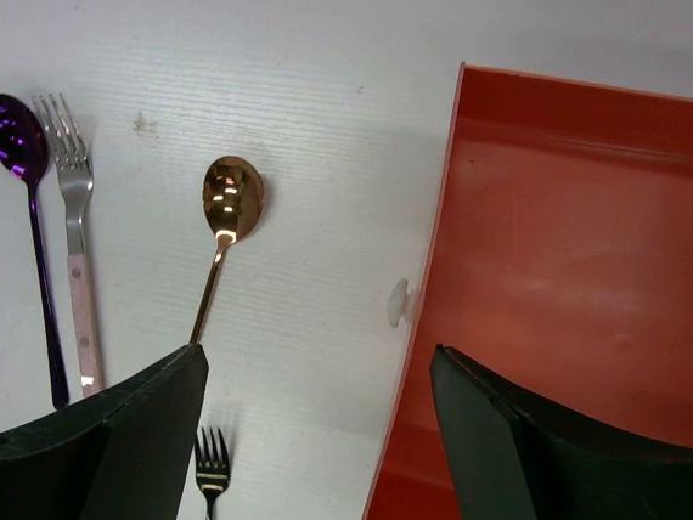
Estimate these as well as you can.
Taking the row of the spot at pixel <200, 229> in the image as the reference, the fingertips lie below it.
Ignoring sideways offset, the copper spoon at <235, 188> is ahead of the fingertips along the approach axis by 0.14 m.
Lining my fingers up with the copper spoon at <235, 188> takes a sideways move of 0.05 m to the left.
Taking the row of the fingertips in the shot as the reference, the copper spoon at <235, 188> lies above it.
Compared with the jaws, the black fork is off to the left.
